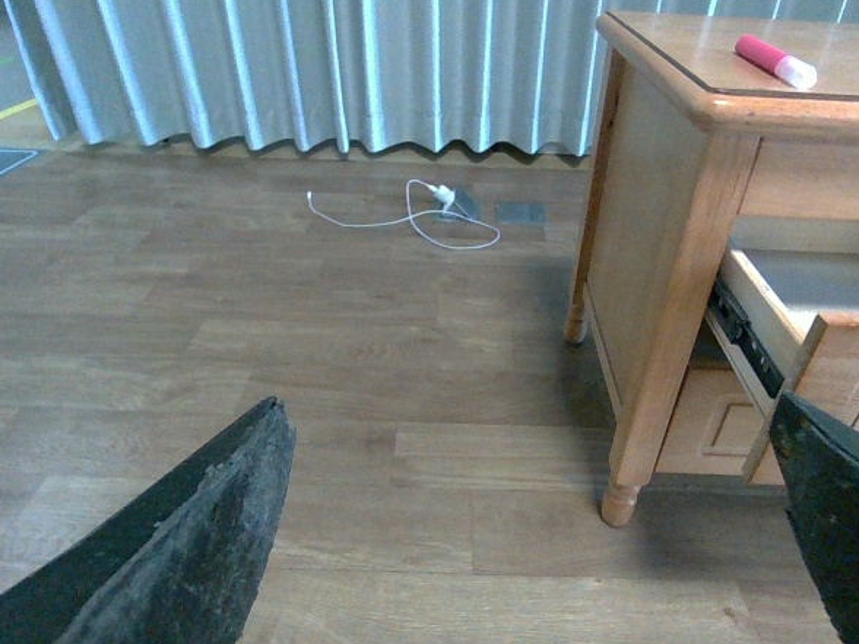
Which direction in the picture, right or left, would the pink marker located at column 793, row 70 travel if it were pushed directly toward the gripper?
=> Left.
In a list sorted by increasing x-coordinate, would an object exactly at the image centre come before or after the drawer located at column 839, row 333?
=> Before.
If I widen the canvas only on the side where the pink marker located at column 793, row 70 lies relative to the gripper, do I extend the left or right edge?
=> Right.
